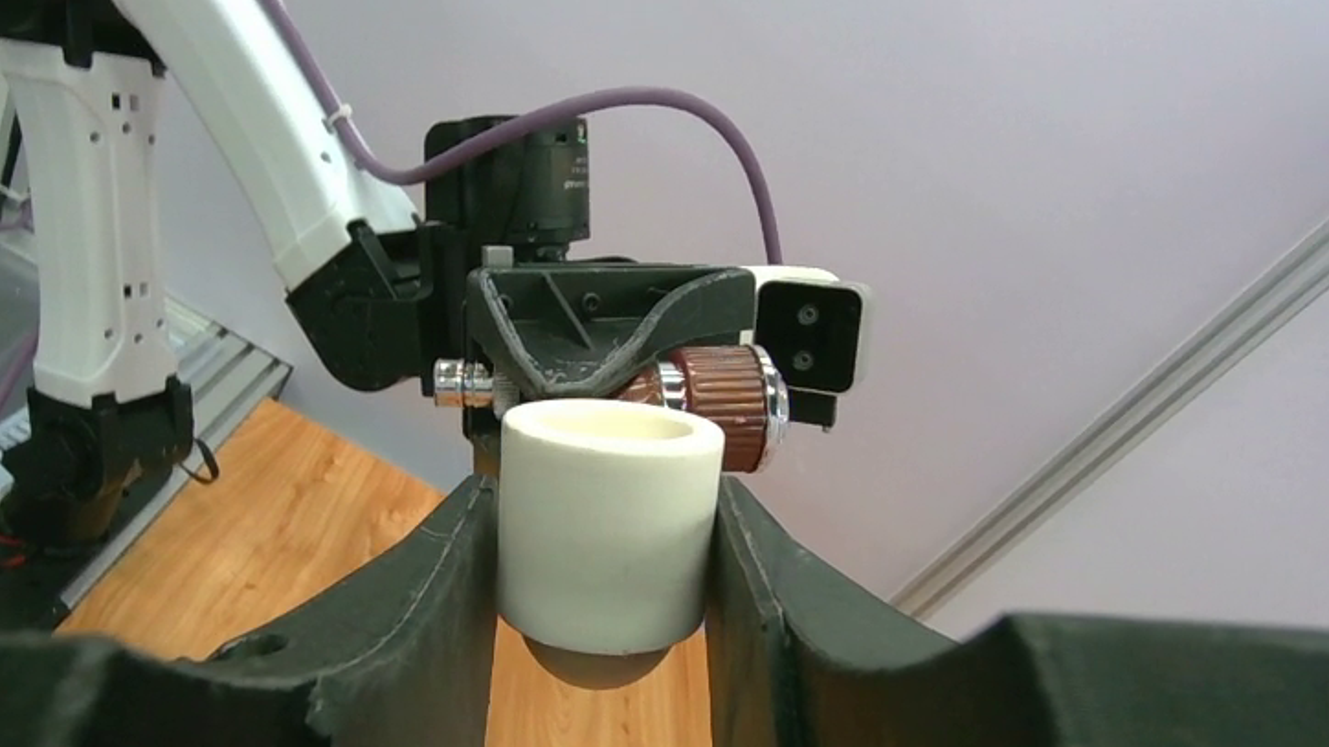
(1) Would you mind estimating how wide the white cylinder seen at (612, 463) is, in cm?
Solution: For the white cylinder seen at (612, 463), the width is 3.1 centimetres.
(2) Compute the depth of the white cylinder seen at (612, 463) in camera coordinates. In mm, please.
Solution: In this image, the depth of the white cylinder seen at (612, 463) is roughly 105 millimetres.
